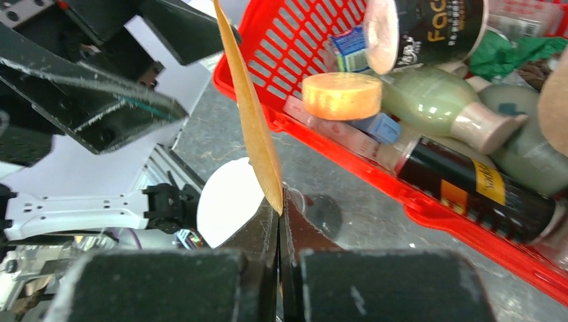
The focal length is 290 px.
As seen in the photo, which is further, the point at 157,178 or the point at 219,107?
the point at 157,178

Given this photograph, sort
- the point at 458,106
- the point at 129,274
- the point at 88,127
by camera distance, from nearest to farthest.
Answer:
1. the point at 129,274
2. the point at 88,127
3. the point at 458,106

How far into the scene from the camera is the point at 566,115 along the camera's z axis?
25.3 centimetres

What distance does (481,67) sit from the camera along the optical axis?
1.246 ft

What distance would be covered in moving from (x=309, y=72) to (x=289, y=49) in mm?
63

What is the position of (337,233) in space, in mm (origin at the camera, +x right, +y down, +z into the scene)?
(90, 119, 480)

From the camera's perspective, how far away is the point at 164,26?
0.23 m

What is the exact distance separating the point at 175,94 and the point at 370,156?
61.6cm

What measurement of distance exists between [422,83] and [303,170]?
0.26 m

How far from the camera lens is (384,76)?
40.4cm

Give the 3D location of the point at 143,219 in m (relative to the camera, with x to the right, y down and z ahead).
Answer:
(-0.250, 0.103, 0.516)

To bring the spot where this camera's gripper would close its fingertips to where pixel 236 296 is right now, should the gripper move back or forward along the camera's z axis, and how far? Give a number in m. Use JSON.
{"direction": "back", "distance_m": 0.116}

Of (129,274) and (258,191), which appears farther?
(258,191)

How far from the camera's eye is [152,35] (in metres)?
0.71

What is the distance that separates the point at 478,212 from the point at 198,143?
0.63 meters

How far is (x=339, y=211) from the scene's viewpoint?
1.604 feet

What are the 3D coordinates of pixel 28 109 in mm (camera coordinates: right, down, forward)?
(-232, -48, 261)

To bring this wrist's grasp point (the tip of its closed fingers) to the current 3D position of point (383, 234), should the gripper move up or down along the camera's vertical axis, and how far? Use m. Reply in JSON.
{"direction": "down", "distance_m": 0.094}

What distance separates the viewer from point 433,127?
1.167 ft

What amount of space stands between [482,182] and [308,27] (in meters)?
0.33

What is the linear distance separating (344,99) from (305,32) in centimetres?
17.1

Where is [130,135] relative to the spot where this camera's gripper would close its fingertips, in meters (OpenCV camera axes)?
(-0.102, -0.035, 0.046)

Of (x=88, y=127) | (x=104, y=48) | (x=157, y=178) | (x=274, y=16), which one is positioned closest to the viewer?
(x=88, y=127)

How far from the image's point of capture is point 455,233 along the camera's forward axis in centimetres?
18.7

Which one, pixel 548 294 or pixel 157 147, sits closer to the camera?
pixel 548 294

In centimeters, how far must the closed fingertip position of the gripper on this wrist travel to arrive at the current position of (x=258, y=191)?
15.9

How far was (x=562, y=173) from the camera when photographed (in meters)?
0.30
